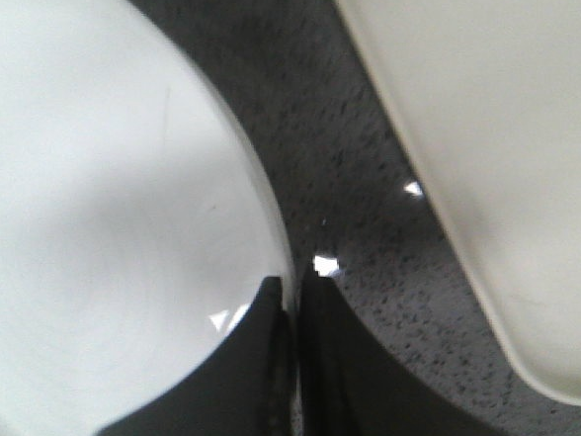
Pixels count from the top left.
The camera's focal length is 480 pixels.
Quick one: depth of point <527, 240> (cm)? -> 16.6
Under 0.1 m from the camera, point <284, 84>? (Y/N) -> N
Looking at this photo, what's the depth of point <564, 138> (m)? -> 0.155
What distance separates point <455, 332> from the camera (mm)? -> 178
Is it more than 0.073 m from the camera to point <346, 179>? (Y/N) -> Y
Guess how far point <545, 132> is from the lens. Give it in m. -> 0.155
